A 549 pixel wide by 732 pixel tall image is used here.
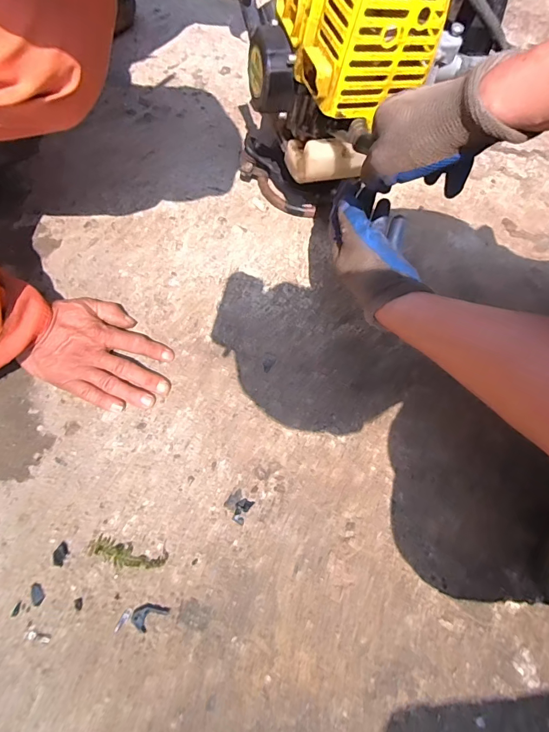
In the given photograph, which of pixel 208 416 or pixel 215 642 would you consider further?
pixel 208 416

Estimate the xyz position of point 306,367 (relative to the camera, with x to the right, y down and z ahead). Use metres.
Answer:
(0.040, 0.002, 0.504)

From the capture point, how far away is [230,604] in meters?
0.403

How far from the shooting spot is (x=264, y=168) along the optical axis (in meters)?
0.583

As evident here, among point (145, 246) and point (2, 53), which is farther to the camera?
point (145, 246)

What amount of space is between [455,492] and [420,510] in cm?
4.6

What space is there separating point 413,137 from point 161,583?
461 millimetres

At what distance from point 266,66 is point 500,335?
0.359 meters

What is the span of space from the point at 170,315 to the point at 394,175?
12.63 inches

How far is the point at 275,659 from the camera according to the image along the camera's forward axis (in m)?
0.392

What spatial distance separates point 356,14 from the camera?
0.331 meters

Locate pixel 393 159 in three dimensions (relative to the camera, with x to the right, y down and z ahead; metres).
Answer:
(0.091, -0.157, 0.302)

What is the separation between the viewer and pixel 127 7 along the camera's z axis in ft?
2.294

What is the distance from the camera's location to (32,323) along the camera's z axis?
431 millimetres

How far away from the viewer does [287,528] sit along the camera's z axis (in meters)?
0.434

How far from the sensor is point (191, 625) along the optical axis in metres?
0.395

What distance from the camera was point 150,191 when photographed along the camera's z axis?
0.588 m

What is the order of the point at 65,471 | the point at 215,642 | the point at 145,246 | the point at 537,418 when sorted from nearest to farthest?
the point at 537,418
the point at 215,642
the point at 65,471
the point at 145,246

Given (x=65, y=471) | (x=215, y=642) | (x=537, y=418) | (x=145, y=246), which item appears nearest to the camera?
(x=537, y=418)

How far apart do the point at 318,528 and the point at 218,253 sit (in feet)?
1.248

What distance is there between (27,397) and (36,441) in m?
0.055

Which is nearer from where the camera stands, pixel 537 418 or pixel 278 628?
pixel 537 418

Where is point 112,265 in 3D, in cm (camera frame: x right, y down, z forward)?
(-22.0, -13.7, 53.9)
